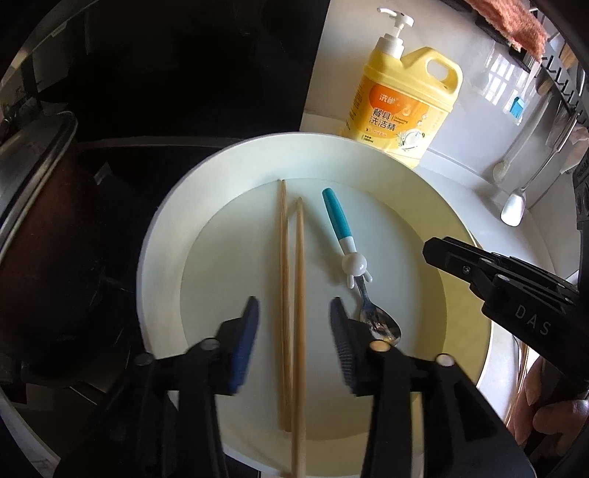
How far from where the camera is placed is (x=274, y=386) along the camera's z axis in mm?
140

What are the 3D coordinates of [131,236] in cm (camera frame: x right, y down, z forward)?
(-13.7, -0.8, 15.3)

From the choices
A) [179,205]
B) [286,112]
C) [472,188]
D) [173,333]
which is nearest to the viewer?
[173,333]

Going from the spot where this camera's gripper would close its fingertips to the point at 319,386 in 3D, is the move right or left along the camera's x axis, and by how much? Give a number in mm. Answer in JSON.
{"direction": "right", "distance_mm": 19}

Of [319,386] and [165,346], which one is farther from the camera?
[319,386]

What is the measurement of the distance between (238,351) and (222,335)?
0.042 ft

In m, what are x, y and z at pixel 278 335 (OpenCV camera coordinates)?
(-0.013, 0.067, 0.162)

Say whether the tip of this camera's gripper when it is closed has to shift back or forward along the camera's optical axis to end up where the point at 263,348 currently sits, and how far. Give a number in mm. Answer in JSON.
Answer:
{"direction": "forward", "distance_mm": 24}

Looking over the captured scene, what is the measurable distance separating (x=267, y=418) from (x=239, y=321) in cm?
9.6

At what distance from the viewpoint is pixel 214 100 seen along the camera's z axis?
0.808 ft

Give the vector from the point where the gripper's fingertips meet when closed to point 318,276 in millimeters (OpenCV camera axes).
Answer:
(21, -8, 63)

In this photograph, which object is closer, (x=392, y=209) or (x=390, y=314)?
(x=390, y=314)

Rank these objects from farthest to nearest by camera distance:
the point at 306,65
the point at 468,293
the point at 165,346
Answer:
the point at 306,65, the point at 468,293, the point at 165,346

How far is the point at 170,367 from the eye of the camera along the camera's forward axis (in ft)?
0.229

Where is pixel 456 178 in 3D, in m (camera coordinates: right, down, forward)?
(0.358, -0.149, 0.389)

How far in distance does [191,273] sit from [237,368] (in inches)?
4.85

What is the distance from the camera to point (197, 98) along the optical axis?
0.241 meters

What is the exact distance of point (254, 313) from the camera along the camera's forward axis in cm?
10.7

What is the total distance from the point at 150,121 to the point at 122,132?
7.3cm

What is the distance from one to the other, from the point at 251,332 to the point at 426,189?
226mm

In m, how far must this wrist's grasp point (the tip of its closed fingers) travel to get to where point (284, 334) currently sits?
0.045

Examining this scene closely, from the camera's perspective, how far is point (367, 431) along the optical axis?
0.416 feet

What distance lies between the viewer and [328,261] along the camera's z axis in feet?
0.666

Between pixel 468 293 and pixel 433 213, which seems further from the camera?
pixel 433 213

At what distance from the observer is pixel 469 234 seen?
182mm

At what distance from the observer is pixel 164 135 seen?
11.35 inches

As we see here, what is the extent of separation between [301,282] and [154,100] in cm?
32.8
